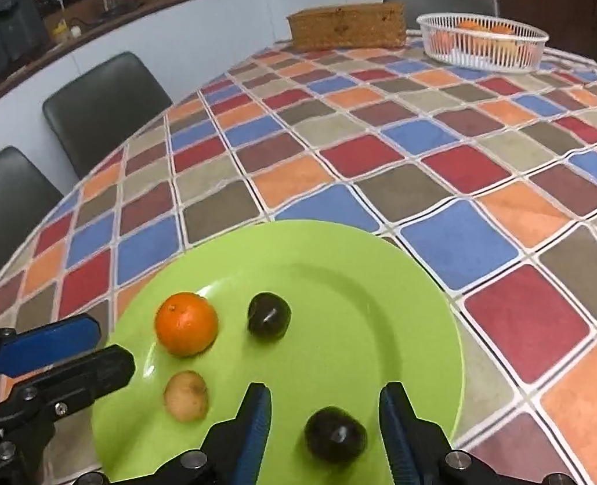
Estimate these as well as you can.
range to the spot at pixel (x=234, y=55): 1488 millimetres
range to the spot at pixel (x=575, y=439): 124 millimetres
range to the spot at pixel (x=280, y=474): 149 millimetres
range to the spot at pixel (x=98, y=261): 326 millimetres
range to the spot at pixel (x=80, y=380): 109 millimetres
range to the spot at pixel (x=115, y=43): 954 millimetres
